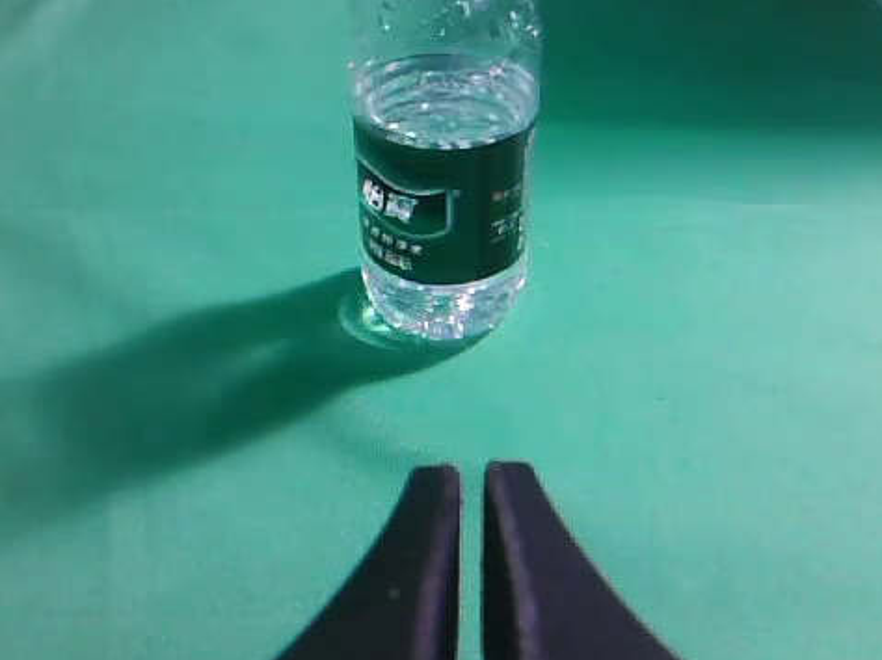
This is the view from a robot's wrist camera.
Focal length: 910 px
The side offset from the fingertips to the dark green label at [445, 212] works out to 0.8 centimeters to the left.
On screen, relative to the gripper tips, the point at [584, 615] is lower.
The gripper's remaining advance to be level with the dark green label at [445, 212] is 17.2 centimeters.
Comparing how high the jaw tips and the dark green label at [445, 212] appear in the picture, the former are lower.
